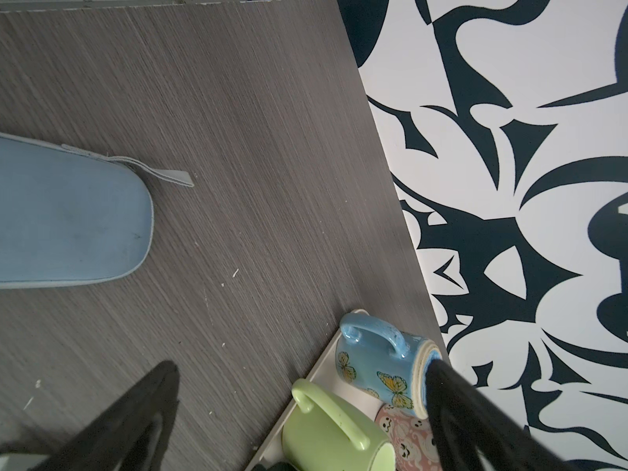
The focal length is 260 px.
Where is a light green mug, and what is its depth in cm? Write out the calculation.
Position in the image: (332, 440)
Endpoints: (284, 425), (377, 425)
Size in the image = 377 - 284 = 93 px
Actual size ~ 10.2 cm
Depth = focal length * actual size / size in the image = 260 * 10.2 / 93 = 28.5 cm
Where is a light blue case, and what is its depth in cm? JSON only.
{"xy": [30, 213], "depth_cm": 15.3}
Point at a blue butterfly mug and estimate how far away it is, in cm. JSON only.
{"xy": [384, 358], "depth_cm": 32.3}
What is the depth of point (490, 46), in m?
0.38
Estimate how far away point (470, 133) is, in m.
0.45
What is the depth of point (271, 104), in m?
0.33
